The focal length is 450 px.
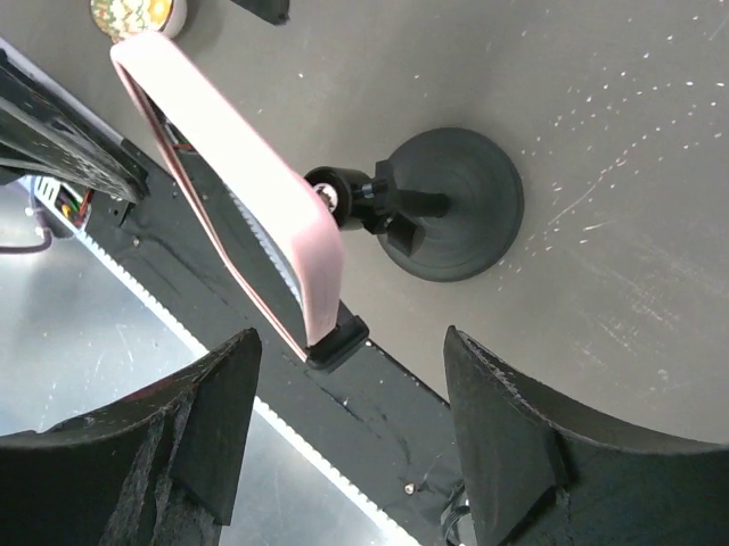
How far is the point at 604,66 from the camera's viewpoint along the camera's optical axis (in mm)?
287

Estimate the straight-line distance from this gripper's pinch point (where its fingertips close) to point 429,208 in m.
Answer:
0.177

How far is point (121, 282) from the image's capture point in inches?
18.61

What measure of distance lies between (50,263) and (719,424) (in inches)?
25.51

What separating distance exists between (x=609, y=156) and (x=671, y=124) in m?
0.038

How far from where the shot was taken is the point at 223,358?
0.111 metres

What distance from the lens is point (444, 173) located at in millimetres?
322

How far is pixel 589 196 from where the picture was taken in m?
0.299

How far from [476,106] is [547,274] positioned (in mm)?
131

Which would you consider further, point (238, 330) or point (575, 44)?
point (238, 330)

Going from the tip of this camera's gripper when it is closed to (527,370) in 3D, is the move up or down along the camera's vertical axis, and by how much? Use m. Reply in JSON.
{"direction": "down", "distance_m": 0.049}

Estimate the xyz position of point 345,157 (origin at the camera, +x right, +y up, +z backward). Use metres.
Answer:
(-0.015, 0.097, -0.364)

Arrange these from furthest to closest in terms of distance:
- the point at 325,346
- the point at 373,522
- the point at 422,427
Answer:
the point at 373,522 → the point at 422,427 → the point at 325,346

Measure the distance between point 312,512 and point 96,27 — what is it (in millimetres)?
528

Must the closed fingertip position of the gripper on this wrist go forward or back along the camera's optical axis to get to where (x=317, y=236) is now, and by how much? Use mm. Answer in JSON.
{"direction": "back", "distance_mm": 62}

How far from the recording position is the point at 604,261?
0.983 feet

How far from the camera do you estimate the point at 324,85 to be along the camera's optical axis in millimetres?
364

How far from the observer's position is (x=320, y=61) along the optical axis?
0.363m

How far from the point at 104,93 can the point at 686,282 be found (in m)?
0.544

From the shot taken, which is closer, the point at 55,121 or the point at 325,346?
the point at 55,121

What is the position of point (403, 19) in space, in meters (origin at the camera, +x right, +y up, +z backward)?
(0.030, 0.194, -0.333)

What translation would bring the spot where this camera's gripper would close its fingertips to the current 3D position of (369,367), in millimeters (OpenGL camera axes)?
(8, -56, -225)

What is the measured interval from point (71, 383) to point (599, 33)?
620 millimetres

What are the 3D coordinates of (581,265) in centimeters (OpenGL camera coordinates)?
(14.9, 0.8, -30.6)

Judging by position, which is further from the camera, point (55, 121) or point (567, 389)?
point (567, 389)

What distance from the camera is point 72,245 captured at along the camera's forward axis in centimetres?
49.7

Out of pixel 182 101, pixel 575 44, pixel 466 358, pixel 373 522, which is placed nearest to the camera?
pixel 182 101
